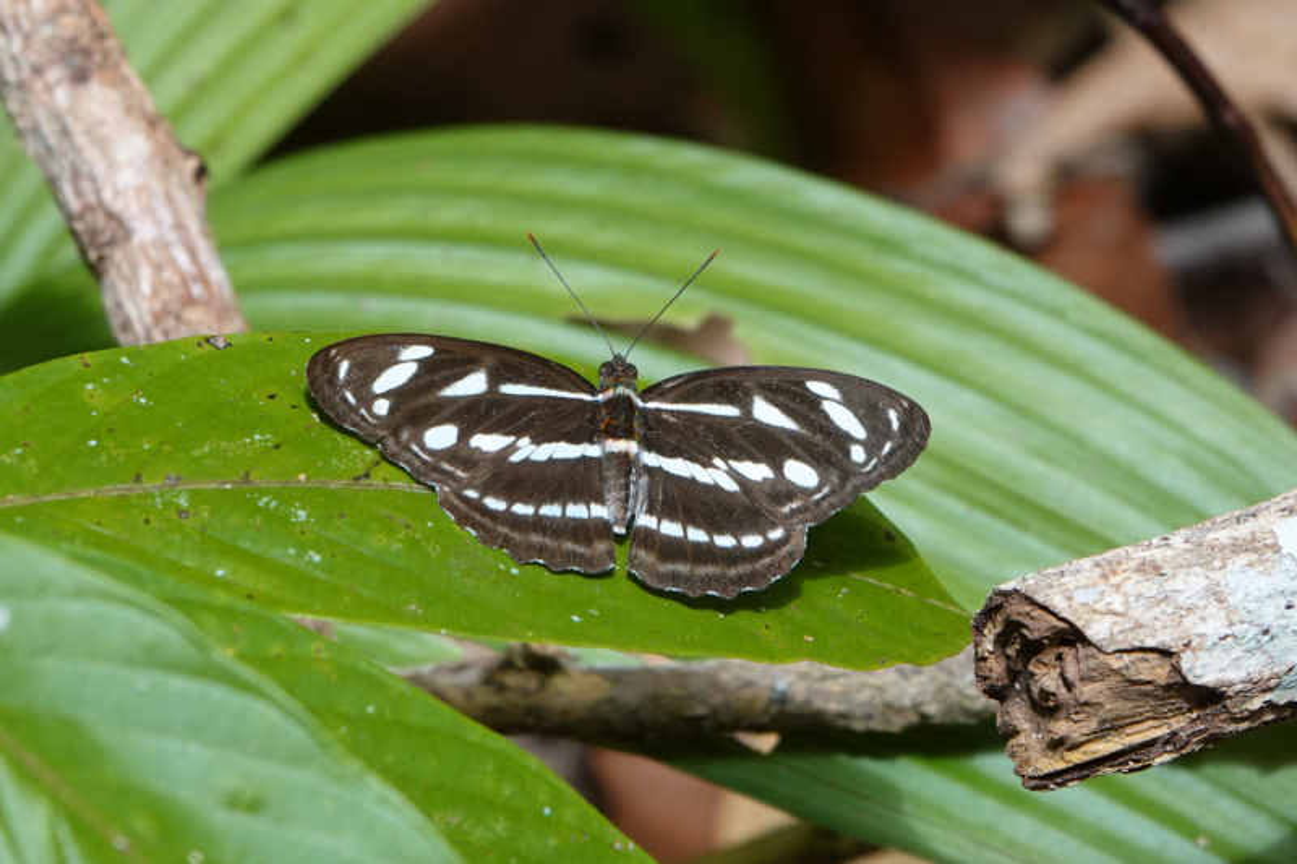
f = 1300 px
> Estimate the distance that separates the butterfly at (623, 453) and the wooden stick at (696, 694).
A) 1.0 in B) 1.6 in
A)
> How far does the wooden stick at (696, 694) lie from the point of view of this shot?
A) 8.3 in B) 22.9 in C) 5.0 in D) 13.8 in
C)
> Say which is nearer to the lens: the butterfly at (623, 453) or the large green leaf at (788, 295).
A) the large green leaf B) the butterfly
B)
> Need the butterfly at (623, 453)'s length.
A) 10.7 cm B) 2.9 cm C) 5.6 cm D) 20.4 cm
C)
